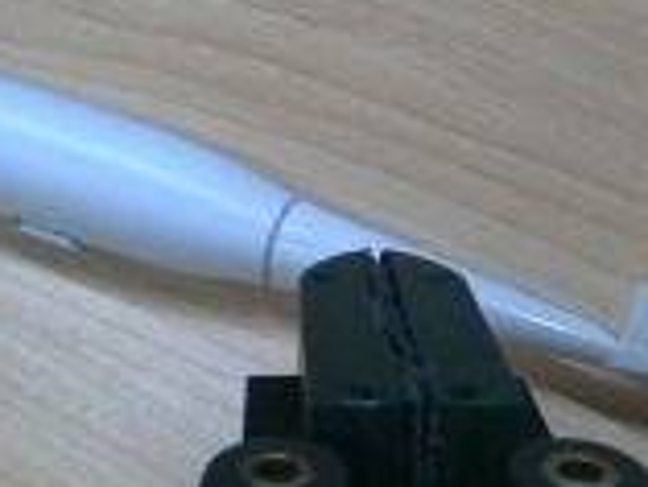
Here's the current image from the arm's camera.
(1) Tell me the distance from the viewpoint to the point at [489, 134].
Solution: Looking through the camera, the point at [489, 134] is about 180 mm away.
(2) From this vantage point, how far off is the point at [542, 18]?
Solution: The point at [542, 18] has a depth from the camera of 195 mm.
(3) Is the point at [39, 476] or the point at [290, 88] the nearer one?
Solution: The point at [39, 476] and the point at [290, 88] differ in depth, and the closer of them is the point at [39, 476].
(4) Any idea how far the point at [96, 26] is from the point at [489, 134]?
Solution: Measured in 3D, the distance from the point at [96, 26] to the point at [489, 134] is 89 mm.
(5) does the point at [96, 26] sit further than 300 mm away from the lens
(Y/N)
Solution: N
